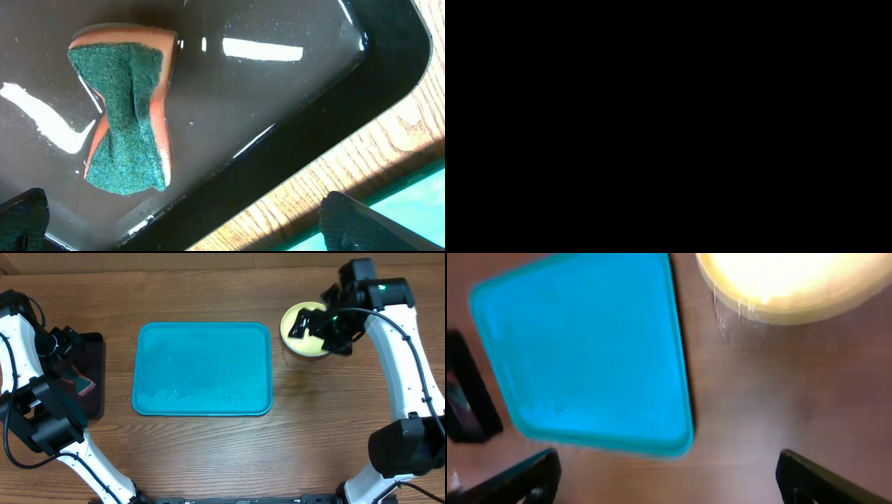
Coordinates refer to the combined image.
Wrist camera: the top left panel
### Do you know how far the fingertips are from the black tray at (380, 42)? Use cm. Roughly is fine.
14cm, roughly.

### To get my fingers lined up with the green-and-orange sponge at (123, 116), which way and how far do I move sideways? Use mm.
My estimate is 30mm left.

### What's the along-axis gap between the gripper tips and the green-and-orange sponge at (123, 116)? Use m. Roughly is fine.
0.05m from the fingertips.

